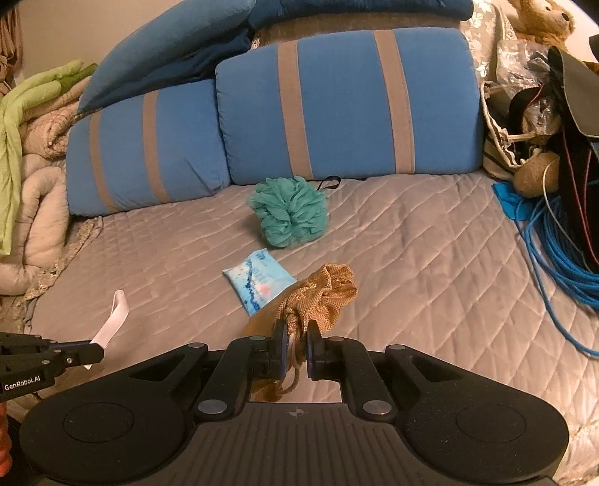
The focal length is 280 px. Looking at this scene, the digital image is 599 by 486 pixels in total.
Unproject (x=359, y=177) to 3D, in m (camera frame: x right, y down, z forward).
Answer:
(0.134, -0.174, 0.566)

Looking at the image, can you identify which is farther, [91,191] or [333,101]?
[91,191]

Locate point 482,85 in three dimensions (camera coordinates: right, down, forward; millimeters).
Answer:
(400, -374, 411)

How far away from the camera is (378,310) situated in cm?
31.9

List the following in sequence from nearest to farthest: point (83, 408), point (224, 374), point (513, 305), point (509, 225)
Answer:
point (83, 408)
point (224, 374)
point (513, 305)
point (509, 225)

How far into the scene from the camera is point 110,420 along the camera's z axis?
4.2 centimetres

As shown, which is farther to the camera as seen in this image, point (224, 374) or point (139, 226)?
point (139, 226)

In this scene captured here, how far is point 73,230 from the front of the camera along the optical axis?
737 mm

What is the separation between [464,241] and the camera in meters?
0.369

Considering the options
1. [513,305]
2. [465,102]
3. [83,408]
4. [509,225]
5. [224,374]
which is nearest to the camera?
[83,408]

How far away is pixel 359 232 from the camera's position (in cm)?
44.4

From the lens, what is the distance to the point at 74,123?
659 millimetres

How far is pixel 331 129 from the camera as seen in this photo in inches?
20.63

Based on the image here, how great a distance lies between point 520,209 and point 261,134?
0.548m

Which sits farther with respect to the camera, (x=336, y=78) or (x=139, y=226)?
(x=139, y=226)

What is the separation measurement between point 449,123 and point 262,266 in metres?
0.457

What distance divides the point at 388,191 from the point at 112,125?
74.1 centimetres

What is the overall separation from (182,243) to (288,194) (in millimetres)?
247

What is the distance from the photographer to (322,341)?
10.5cm

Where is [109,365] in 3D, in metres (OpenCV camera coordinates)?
(-0.276, 0.157, 0.329)

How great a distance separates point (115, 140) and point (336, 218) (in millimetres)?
646

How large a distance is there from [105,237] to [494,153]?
0.990 m

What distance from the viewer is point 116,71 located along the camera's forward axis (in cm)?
54.5
